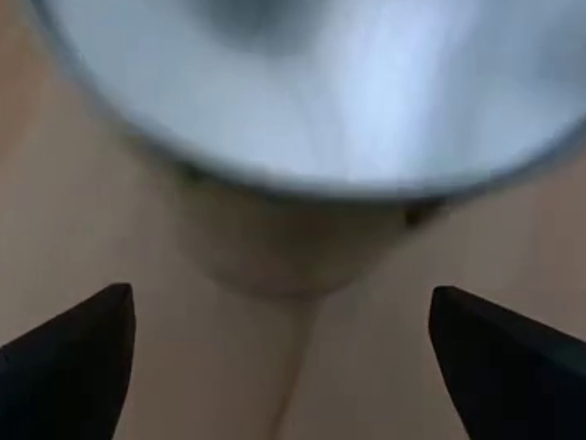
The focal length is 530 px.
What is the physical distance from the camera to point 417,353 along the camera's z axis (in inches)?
5.57

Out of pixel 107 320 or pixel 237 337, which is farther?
pixel 237 337

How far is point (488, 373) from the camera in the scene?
0.089 m

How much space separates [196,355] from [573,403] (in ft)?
0.296

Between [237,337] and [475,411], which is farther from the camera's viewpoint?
[237,337]

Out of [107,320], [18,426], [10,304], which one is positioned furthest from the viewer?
[10,304]

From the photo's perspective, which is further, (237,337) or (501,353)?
(237,337)

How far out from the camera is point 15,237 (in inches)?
5.48

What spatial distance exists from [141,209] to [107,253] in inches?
0.60

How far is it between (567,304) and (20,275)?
14.6 centimetres

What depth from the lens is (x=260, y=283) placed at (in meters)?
0.138

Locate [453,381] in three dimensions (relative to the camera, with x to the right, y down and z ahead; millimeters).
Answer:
(29, 30, 100)

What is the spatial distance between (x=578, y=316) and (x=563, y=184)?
3.6 centimetres

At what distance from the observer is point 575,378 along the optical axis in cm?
7.2

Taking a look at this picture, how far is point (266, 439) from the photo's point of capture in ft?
0.440

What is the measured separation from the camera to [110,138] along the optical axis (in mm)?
147

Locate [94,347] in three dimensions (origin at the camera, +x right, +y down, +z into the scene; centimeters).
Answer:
(-3.0, 1.9, 7.8)

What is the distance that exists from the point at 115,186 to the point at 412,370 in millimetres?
93

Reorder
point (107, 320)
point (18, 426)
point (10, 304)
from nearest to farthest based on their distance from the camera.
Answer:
point (18, 426) → point (107, 320) → point (10, 304)

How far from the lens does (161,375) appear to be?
0.135 meters

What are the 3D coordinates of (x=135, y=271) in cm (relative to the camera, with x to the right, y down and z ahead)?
(-4.3, 1.4, 14.0)

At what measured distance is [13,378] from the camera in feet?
0.203

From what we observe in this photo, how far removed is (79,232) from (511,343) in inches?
4.29
